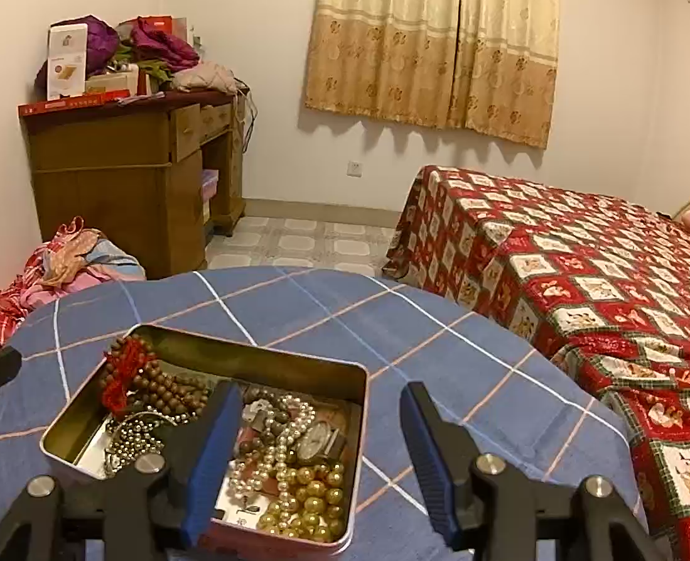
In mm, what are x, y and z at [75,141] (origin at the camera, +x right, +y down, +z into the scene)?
(-866, -466, 965)

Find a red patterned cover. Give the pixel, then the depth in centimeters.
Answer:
[642,305], 51.7 centimeters

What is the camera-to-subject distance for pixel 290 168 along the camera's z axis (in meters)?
2.25

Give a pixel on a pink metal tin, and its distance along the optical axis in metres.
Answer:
(356, 374), 0.287 metres

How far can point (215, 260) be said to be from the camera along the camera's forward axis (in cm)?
178.2

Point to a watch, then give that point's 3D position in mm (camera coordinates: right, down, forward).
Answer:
(319, 440), at (-15, 102, 231)

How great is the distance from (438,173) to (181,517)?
4.400ft

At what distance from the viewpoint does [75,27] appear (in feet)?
2.64

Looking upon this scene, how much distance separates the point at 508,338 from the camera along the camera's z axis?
1.330 feet

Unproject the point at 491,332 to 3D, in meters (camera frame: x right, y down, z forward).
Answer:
(0.167, 0.058, 0.412)

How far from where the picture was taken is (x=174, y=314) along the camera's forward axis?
375 millimetres

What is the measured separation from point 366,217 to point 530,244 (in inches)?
67.49

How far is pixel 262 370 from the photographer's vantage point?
0.989ft

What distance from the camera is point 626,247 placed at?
86.1cm

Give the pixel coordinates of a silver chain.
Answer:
(134, 440)

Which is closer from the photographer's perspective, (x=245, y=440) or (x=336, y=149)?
(x=245, y=440)

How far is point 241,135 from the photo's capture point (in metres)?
2.03

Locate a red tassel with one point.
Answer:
(124, 370)

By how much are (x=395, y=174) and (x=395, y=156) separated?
111 millimetres

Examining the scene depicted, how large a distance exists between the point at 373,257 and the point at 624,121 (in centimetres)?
207.7

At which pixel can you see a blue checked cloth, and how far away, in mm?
(454, 367), 360 mm

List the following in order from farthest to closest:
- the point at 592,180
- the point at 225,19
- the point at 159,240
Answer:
the point at 592,180
the point at 225,19
the point at 159,240

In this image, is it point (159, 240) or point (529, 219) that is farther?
point (159, 240)
